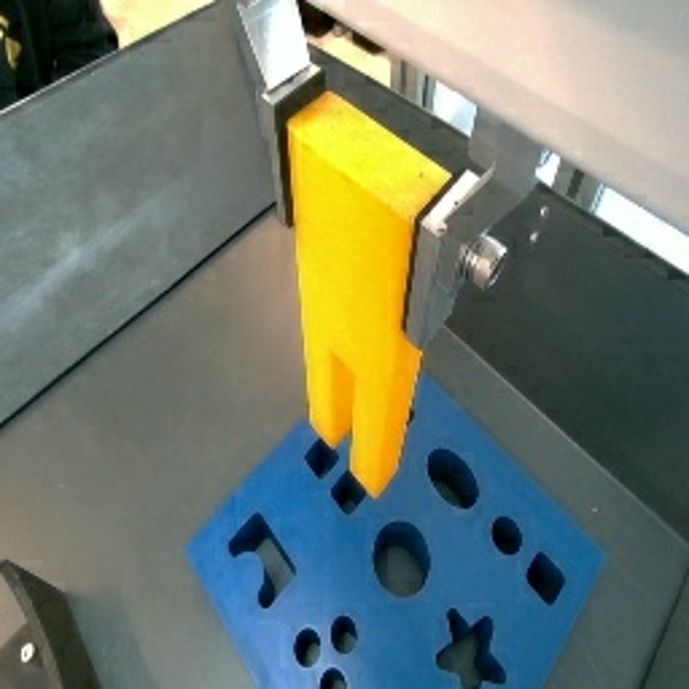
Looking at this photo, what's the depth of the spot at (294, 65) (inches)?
Approximately 5.1 in.
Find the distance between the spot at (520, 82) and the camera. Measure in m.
I'd estimate 0.071 m.
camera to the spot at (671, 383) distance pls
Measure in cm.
Around 32.2 cm.
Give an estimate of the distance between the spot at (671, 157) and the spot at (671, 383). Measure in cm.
33.9 cm
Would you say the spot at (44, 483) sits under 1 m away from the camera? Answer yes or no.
yes
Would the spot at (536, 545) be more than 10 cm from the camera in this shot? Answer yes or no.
yes
